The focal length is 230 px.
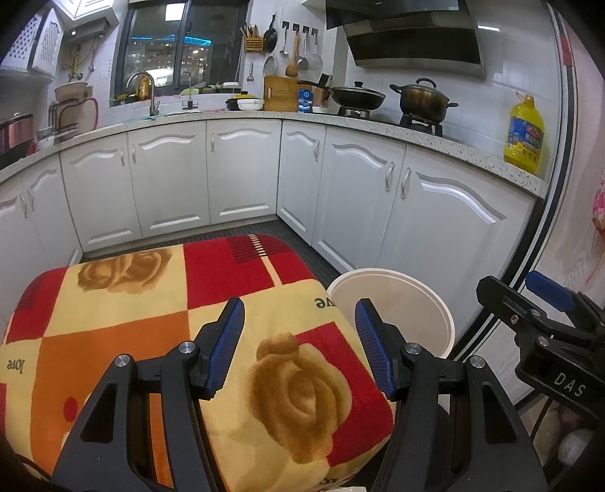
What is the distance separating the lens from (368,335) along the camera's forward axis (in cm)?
9.4

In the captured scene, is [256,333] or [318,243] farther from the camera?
[318,243]

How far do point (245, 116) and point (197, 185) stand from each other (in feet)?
1.59

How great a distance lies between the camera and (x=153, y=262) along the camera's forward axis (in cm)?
33.2

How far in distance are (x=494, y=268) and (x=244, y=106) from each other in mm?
1492

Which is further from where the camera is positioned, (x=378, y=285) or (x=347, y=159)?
(x=347, y=159)

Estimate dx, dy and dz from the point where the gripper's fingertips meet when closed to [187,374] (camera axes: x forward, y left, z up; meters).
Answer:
(-0.068, 0.037, -0.007)

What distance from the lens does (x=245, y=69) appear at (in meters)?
1.41

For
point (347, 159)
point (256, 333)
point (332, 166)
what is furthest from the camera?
point (332, 166)

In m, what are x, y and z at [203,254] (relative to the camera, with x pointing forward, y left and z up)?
(0.370, 0.161, -0.012)

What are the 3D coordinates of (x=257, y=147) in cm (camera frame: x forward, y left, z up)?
(129.6, 25.3, 60.2)

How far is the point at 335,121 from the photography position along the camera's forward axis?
2.820 feet

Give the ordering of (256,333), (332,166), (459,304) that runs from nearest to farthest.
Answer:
1. (256,333)
2. (459,304)
3. (332,166)

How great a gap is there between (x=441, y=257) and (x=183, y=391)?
73.8cm

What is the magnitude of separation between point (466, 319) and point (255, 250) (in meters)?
0.65

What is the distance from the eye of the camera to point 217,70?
138.0 cm

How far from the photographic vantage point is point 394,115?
1174mm

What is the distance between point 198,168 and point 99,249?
2.692 feet

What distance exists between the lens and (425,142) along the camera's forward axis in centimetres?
55.2

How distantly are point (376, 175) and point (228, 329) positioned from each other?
2.666ft

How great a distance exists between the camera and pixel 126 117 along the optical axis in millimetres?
1122

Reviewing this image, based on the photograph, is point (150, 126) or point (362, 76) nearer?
point (150, 126)

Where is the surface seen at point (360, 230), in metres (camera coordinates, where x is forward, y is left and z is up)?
(0.932, -0.249, 0.071)

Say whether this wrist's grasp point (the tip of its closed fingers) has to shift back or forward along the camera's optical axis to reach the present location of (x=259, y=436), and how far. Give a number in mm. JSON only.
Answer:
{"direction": "forward", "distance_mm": 20}

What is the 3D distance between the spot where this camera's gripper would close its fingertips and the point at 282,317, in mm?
155

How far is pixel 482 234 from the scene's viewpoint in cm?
48.4

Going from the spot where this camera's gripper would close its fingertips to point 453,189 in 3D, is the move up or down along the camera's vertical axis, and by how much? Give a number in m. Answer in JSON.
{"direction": "up", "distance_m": 0.198}
